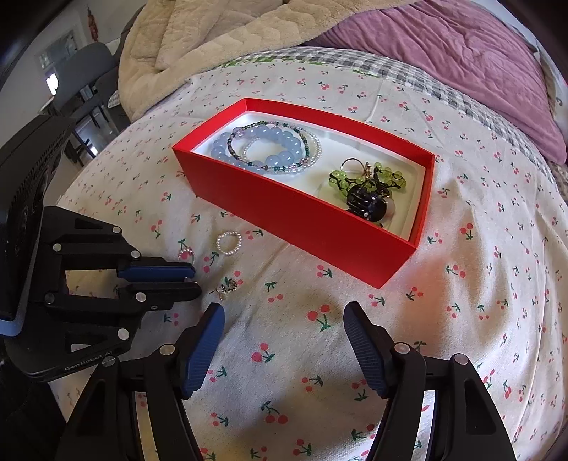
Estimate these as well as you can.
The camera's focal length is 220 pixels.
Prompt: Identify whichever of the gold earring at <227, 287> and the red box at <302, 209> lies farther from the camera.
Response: The gold earring is further.

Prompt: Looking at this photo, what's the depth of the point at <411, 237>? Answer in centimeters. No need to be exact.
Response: Depth: 10 cm.

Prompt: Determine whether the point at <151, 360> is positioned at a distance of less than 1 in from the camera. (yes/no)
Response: no

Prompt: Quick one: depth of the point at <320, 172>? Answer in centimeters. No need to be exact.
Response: 14 cm or so.

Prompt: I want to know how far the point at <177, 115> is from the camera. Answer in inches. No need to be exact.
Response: Around 11 in.

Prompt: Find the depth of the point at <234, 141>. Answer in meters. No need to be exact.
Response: That's 0.16 m.

